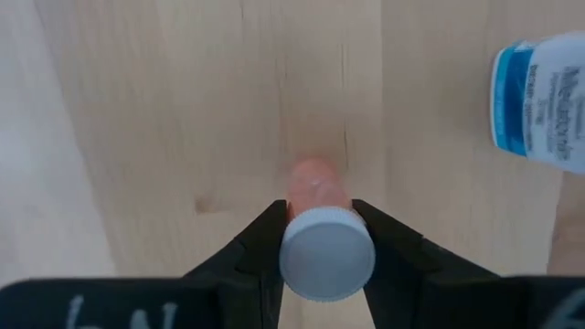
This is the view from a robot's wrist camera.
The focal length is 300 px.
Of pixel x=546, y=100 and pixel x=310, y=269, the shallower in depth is pixel x=310, y=269.
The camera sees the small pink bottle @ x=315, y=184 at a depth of 11.9 cm.
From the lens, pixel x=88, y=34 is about 12.3 cm away.
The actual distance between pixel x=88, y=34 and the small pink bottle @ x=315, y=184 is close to 11.5 cm.
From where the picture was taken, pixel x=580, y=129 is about 9.2 cm away.
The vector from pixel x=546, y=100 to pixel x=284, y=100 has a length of 9.8 cm.
